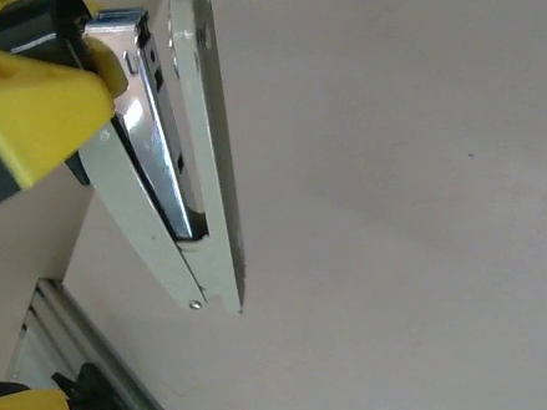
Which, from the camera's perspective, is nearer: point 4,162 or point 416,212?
point 4,162

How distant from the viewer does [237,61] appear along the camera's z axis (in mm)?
484

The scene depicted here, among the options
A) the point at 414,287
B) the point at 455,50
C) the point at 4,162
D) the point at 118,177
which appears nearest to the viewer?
the point at 4,162

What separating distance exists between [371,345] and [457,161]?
0.411ft

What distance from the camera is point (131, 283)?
1.728ft

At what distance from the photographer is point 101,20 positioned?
0.536 ft

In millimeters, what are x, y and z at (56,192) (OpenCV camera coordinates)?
(-296, -16, 692)

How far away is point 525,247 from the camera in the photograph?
24.9cm

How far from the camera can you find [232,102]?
1.550 ft

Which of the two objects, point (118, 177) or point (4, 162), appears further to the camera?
point (118, 177)

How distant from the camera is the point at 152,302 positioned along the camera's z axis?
489mm

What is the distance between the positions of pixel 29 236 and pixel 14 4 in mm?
586

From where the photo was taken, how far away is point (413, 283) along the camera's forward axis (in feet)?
0.95

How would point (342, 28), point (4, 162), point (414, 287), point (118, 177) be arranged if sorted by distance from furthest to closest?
point (342, 28)
point (414, 287)
point (118, 177)
point (4, 162)

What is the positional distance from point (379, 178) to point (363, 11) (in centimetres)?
13.8

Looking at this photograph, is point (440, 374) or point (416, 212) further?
point (416, 212)

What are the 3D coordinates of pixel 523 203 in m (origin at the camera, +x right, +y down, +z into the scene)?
(0.135, -0.001, 0.255)

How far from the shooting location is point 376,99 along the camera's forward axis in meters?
0.35

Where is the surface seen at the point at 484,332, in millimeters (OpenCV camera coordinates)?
(114, 68, 252)

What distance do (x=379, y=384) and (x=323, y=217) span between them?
0.406 feet

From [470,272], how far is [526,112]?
0.09 metres

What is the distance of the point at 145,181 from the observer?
193mm

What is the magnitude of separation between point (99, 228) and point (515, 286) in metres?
0.50
